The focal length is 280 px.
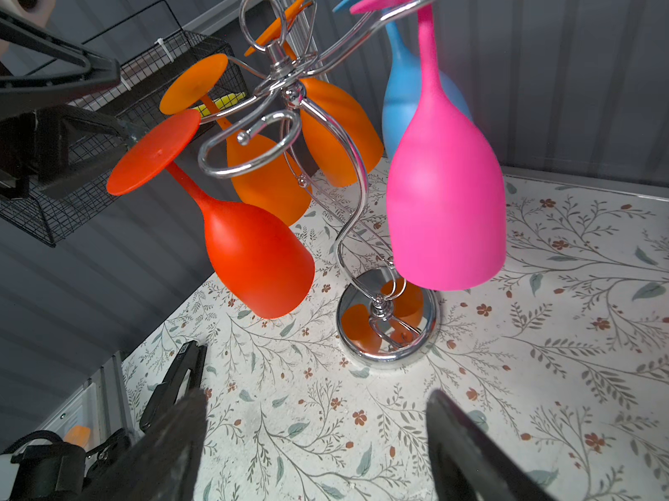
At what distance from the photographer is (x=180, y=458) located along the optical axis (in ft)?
0.239

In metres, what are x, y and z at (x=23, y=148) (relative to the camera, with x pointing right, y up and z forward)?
(-0.214, 0.066, 0.177)

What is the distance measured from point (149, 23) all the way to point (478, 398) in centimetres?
72.0

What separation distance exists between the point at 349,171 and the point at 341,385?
261 millimetres

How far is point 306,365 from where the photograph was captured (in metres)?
0.416

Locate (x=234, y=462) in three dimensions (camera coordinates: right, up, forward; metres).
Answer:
(-0.132, -0.261, 0.365)

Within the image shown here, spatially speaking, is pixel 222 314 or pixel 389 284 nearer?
pixel 389 284

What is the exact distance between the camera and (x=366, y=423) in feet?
1.120

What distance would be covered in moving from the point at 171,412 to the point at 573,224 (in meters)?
0.497

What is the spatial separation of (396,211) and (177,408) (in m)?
0.154

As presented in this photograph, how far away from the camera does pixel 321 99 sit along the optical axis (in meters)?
0.296

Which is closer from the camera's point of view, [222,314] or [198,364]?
[198,364]

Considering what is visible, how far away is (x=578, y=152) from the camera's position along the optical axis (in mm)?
452

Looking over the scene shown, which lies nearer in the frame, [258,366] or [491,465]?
[491,465]

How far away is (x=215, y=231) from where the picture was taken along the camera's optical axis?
0.721ft

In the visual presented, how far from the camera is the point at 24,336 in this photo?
483 millimetres

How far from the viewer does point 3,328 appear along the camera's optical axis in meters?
0.460
